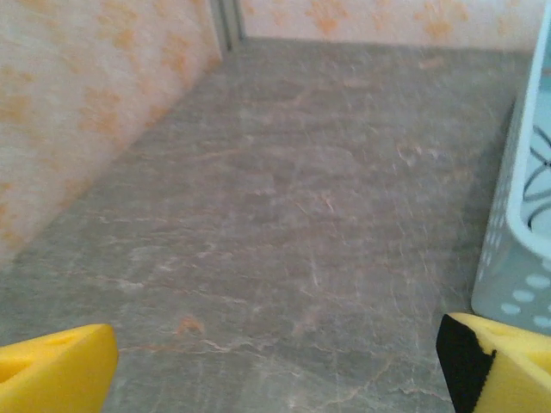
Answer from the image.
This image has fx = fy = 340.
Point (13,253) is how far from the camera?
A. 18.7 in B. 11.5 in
B.
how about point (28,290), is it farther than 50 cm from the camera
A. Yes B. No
B.
